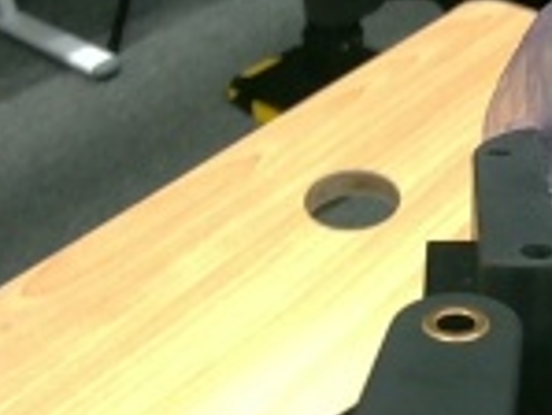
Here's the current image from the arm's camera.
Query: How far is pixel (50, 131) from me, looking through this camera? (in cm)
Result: 170.9 cm
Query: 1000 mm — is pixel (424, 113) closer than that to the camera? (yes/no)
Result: Yes
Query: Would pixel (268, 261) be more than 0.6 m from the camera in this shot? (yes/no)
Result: No
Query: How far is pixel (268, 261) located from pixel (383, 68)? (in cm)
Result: 19.0 cm
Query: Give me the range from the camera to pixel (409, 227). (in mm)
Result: 401 mm
